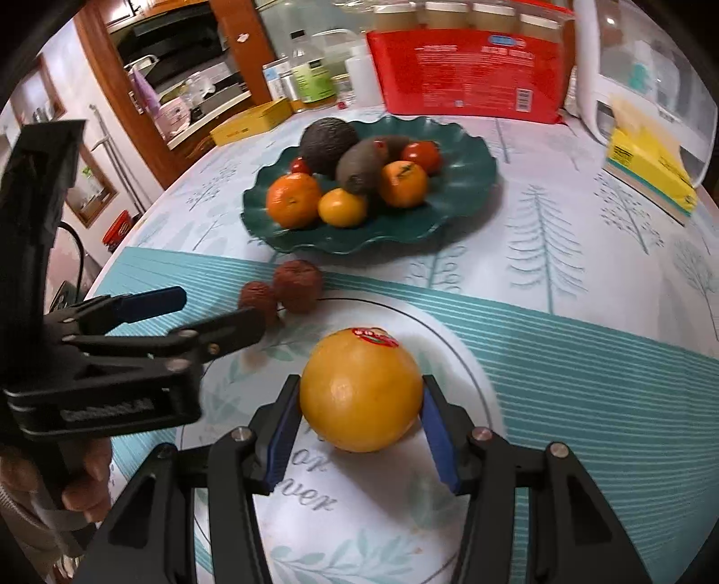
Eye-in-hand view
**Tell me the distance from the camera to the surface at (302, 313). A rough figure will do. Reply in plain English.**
178 millimetres or so.

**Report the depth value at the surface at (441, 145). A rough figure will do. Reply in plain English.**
Looks like 245 millimetres.

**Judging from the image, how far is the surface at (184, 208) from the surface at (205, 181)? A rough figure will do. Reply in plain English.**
Best guess: 76 millimetres.

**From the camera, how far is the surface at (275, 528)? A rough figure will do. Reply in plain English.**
107 millimetres or so.

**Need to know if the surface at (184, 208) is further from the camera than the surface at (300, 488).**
Yes.

